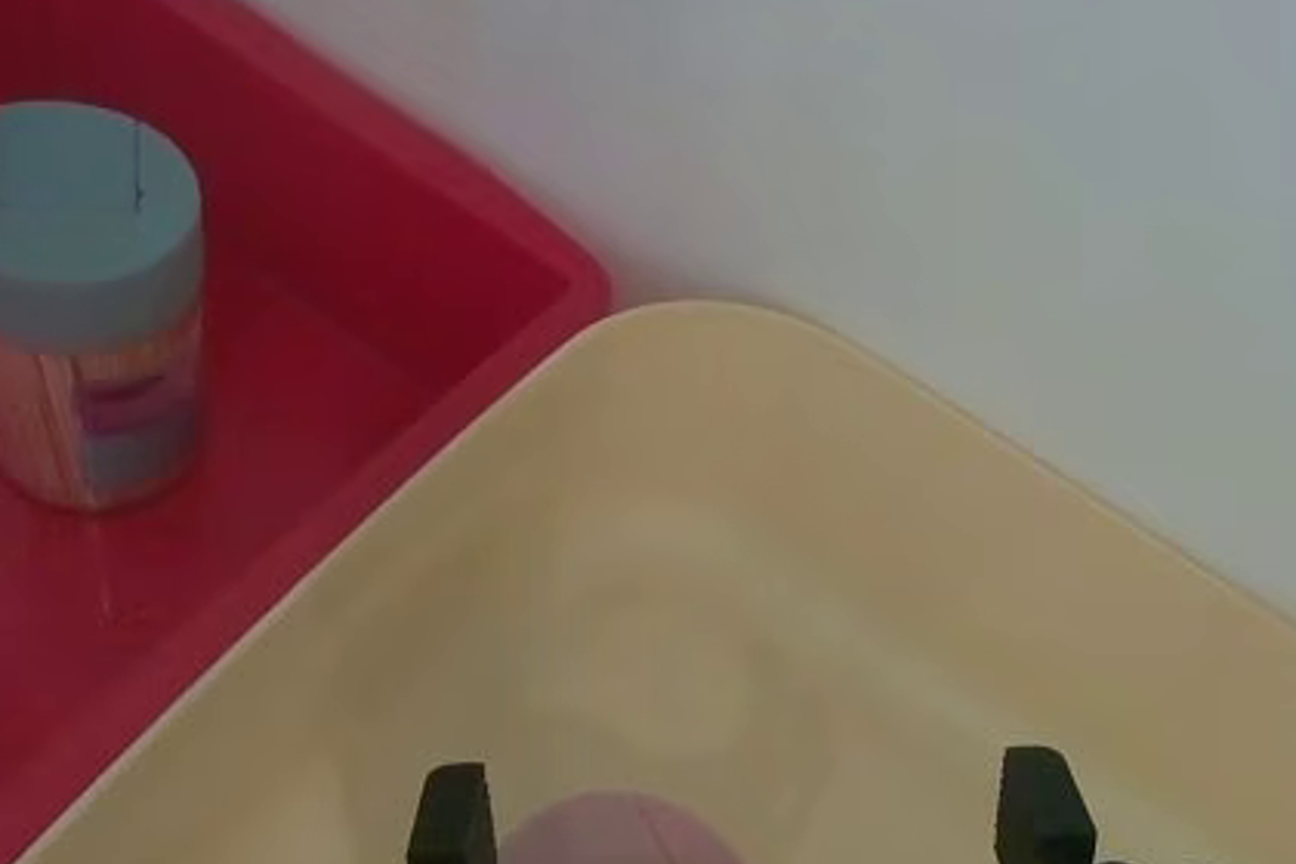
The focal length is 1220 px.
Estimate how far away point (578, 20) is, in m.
0.26
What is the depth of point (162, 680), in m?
0.19
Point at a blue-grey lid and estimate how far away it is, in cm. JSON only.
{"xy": [60, 300], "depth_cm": 22.0}
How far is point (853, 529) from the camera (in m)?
0.30
